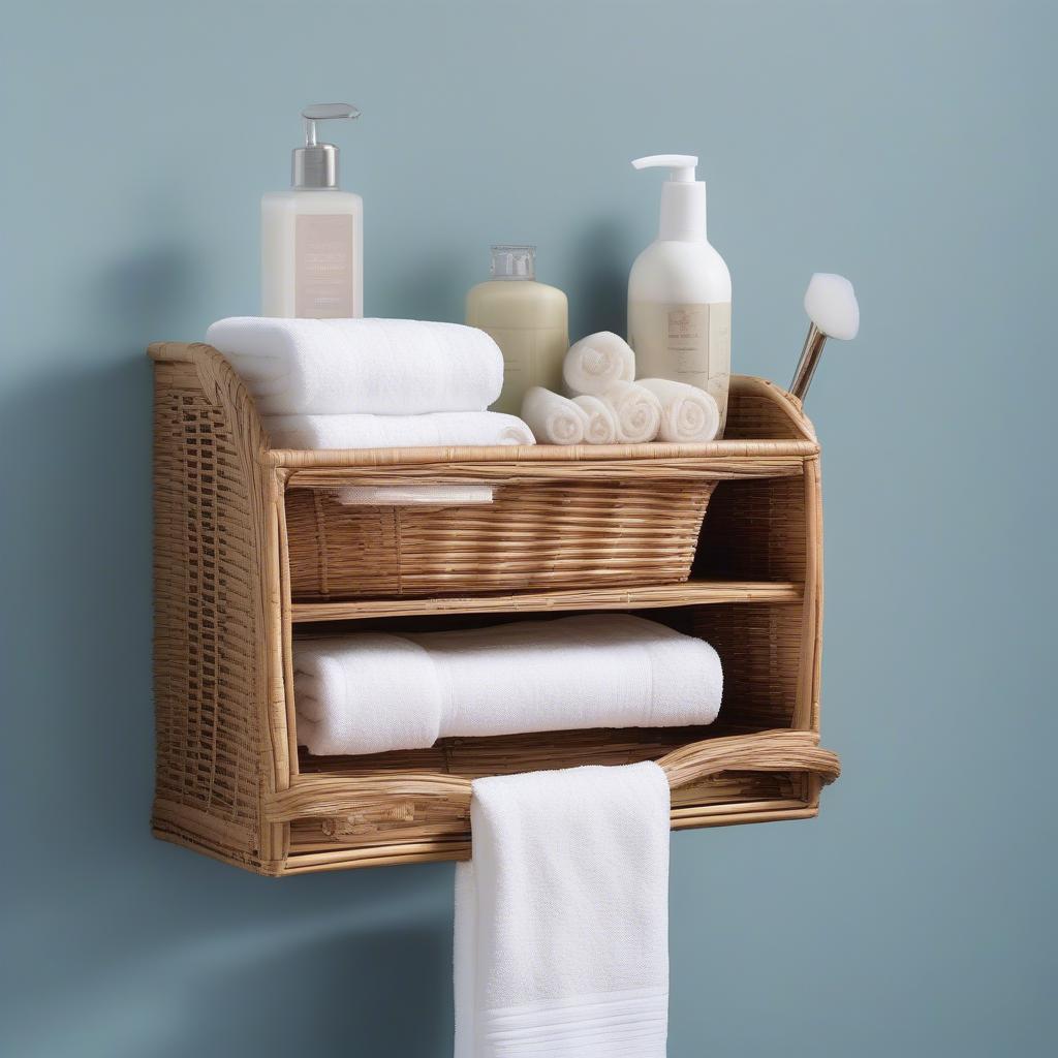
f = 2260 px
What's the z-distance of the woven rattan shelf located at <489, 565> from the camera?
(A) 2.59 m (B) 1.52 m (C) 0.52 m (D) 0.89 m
(B) 1.52 m
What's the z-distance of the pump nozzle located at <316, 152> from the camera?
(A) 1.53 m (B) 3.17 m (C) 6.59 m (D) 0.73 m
(A) 1.53 m
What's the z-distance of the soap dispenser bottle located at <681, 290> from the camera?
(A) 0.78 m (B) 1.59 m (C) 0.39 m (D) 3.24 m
(B) 1.59 m
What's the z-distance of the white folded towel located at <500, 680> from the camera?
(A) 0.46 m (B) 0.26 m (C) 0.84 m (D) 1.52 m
(D) 1.52 m
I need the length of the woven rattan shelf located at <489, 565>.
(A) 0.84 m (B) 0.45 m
(B) 0.45 m
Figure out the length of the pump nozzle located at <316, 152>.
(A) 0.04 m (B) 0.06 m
(B) 0.06 m
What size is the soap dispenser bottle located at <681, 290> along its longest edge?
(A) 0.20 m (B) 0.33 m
(A) 0.20 m
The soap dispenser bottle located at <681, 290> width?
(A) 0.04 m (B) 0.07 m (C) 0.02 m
(B) 0.07 m
